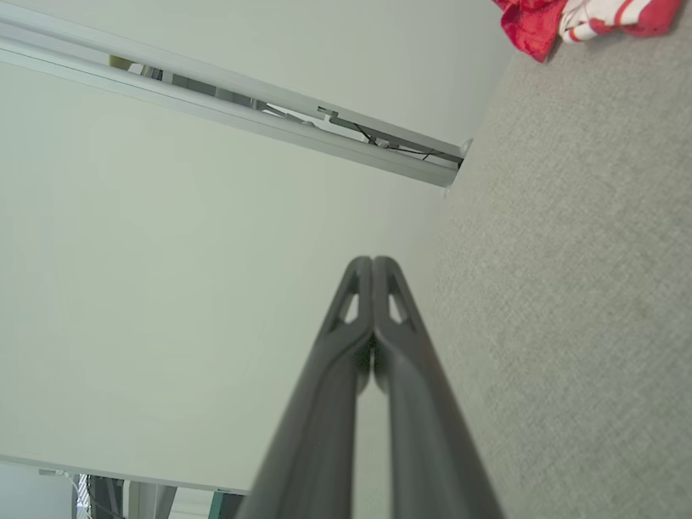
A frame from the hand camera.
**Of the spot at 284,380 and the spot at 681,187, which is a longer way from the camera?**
the spot at 284,380

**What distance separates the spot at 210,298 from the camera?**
0.869 metres

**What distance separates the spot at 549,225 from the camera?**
0.221 metres

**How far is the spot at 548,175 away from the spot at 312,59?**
0.542 metres

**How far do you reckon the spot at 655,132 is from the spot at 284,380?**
0.928 metres

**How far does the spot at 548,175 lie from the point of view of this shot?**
0.237 metres

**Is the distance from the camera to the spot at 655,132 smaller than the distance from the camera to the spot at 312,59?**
yes

